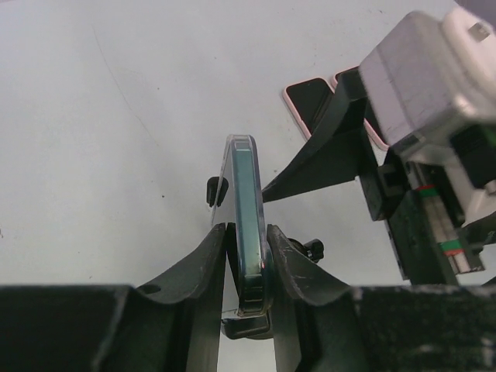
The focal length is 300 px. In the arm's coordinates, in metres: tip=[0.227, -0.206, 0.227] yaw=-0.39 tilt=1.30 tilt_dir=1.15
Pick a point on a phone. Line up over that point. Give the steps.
Phone: pixel (307, 98)
Going straight down, the gripper lands at: (246, 224)
Gap right in the picture ≈ 0.109 m
Gap up in the picture ≈ 0.265 m
Picture right, in the arm's axes = (cos(yaw), sin(yaw)) = (cos(-0.39), sin(-0.39)) = (0.925, -0.380)
Picture up, in the arm's axes = (-sin(yaw), cos(yaw)) = (0.380, 0.925)
Move = gap right × picture right + gap up × picture up = 0.109 × (0.925, -0.380) + 0.265 × (0.380, 0.925) = (0.202, 0.204) m
Target = tip + move = (0.227, -0.206) + (0.202, 0.204) = (0.429, -0.002) m
Distance to move = √(0.202² + 0.204²) = 0.287 m
Lined up to begin with (within 0.02 m)? 0.287 ≥ 0.02, so no
